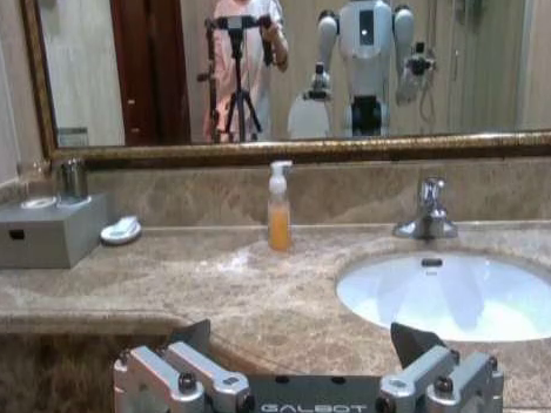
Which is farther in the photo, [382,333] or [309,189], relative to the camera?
[309,189]

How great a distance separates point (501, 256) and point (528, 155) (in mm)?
215

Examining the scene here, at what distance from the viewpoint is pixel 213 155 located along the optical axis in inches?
37.95

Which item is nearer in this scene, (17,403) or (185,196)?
(17,403)

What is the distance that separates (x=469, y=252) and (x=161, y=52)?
191.6 cm

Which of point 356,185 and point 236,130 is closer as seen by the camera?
point 356,185

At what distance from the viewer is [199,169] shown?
979mm

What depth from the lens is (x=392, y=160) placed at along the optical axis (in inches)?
36.08

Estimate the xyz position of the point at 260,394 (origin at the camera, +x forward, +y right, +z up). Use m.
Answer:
(0.131, -0.005, -0.049)

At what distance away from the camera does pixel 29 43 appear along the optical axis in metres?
0.955

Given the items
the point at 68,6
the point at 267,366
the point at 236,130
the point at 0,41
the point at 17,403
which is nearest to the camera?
the point at 267,366

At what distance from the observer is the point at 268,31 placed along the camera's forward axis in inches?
75.09

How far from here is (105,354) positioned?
0.720 metres

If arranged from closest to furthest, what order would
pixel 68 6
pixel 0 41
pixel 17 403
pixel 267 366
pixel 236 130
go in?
pixel 267 366 → pixel 17 403 → pixel 0 41 → pixel 68 6 → pixel 236 130

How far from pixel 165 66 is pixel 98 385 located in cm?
175.2

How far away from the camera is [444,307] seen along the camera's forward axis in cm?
68.3

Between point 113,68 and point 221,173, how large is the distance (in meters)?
0.792

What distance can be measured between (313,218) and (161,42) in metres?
1.623

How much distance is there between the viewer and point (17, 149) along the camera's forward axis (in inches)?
40.59

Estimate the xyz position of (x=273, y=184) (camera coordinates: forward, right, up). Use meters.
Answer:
(0.863, -0.006, 0.037)

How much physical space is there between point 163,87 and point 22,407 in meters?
1.697

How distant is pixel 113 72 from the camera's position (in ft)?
4.908

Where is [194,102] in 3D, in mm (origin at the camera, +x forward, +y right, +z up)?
(2306, -490, 470)
